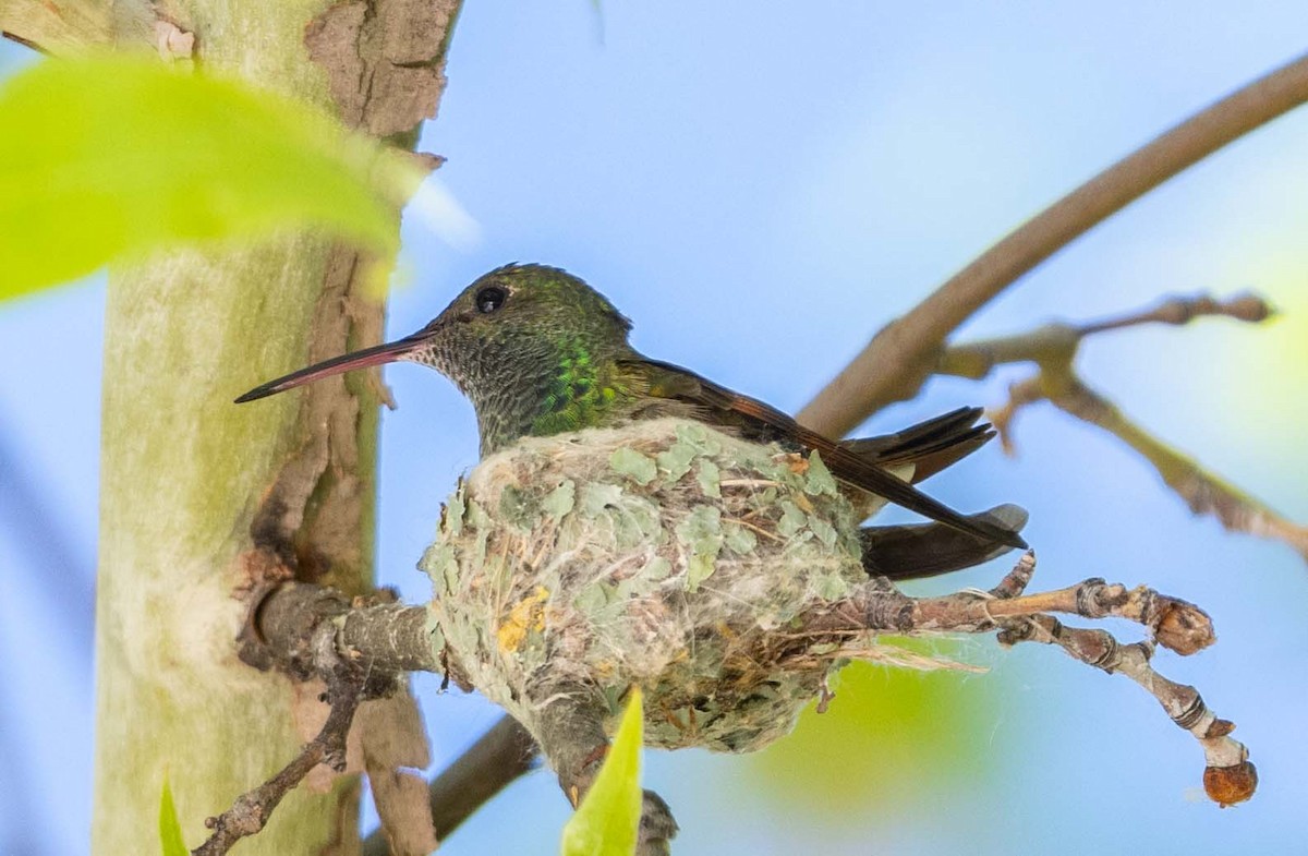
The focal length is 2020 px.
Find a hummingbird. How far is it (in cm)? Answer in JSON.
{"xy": [608, 381], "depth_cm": 23.0}
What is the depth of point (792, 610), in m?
0.186
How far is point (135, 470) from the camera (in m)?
0.205
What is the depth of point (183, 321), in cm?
20.3
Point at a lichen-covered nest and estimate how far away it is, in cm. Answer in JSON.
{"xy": [648, 580], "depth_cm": 18.7}
